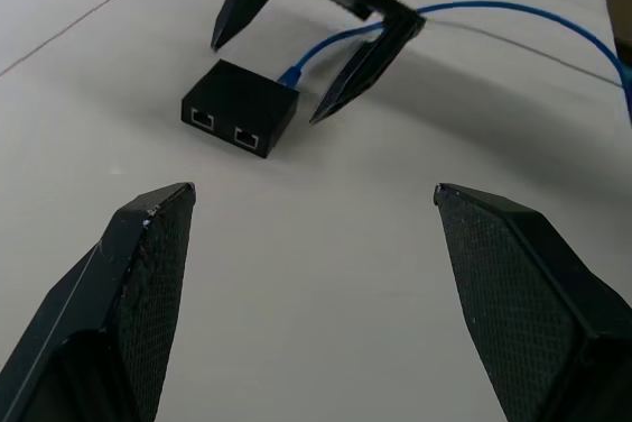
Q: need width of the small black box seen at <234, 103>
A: About 5.8 centimeters.
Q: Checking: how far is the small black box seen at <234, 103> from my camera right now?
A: About 25.7 centimeters.
